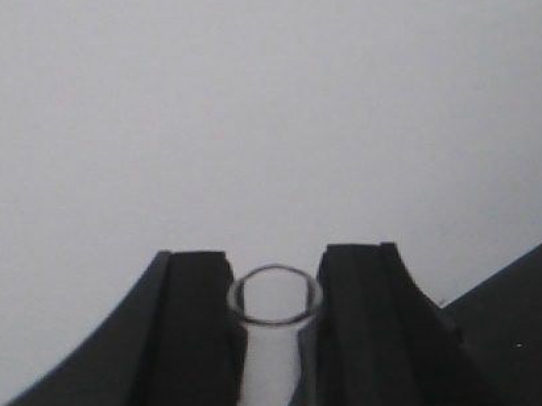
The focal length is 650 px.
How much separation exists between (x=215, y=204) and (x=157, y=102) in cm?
14.2

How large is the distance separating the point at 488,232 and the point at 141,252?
0.565 m

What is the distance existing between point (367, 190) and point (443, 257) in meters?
0.179

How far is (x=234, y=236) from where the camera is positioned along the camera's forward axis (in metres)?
0.799

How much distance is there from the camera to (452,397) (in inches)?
3.23

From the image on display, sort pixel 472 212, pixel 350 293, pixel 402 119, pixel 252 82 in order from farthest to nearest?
pixel 472 212, pixel 402 119, pixel 252 82, pixel 350 293

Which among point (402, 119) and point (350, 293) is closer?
point (350, 293)

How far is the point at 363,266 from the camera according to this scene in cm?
11.4

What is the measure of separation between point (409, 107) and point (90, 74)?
0.459 meters

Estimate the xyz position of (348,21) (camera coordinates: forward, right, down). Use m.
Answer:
(0.855, 0.105, -0.244)

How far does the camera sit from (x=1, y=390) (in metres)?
0.677

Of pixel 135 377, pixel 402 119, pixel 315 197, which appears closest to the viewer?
pixel 135 377

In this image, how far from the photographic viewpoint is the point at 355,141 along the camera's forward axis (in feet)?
2.888

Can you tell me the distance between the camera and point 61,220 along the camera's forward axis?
0.689 meters

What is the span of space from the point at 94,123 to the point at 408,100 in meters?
0.453

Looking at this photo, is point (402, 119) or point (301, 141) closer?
point (301, 141)

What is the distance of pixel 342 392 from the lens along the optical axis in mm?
87

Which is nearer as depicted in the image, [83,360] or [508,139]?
[83,360]

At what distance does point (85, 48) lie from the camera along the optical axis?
683 mm

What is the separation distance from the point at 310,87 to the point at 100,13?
28.4cm

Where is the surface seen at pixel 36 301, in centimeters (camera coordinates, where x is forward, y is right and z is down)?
(68.6, -24.0, 10.0)

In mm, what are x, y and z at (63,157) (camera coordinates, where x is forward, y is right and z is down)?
(684, -217, -48)

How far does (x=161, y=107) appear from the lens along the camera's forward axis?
0.734 meters
